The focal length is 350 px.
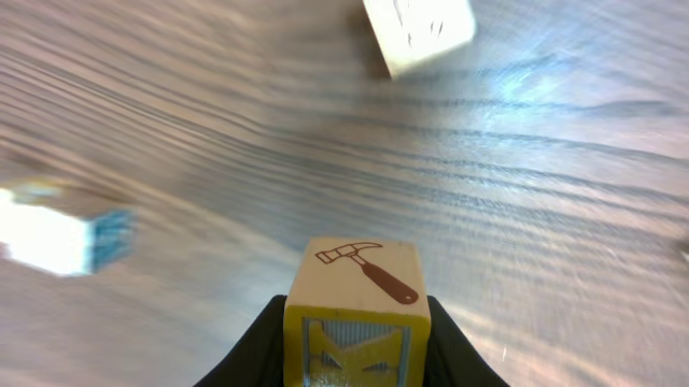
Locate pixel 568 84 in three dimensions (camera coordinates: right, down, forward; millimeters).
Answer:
(92, -45, 143)

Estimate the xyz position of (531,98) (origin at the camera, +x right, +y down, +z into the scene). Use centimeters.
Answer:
(7.8, -4.0, 14.6)

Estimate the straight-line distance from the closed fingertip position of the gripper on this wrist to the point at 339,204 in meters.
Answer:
0.080

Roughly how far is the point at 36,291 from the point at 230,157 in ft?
0.527

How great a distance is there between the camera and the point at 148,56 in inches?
6.48

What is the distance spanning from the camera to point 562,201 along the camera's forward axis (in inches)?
6.11

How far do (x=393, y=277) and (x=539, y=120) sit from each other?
109 millimetres

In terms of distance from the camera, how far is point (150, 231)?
7.44 inches

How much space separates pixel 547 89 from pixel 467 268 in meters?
0.087

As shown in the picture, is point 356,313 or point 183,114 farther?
point 183,114

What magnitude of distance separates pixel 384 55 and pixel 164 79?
110 mm

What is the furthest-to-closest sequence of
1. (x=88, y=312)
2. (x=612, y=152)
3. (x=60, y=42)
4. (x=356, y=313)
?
(x=88, y=312), (x=60, y=42), (x=612, y=152), (x=356, y=313)

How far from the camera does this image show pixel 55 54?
0.171 m

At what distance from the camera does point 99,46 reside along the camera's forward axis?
16.7cm

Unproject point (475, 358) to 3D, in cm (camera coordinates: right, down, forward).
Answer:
(2.4, 3.0, 6.3)

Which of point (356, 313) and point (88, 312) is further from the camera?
point (88, 312)

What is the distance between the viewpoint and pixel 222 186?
0.578 ft

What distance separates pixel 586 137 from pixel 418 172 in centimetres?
7.2

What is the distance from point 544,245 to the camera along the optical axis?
0.162 m

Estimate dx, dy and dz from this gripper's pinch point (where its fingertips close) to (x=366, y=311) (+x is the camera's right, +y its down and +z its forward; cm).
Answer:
(0.5, -1.0, -2.4)

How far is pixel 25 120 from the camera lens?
183mm

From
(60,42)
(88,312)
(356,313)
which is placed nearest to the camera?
(356,313)

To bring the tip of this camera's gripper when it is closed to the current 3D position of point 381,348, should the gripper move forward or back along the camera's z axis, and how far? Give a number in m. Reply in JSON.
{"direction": "back", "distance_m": 0.022}

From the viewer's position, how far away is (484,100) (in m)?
0.149

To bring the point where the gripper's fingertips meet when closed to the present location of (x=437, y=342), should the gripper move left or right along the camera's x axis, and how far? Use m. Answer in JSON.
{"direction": "right", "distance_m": 0.020}

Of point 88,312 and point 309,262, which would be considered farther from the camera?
point 88,312

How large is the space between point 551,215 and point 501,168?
3.2 cm
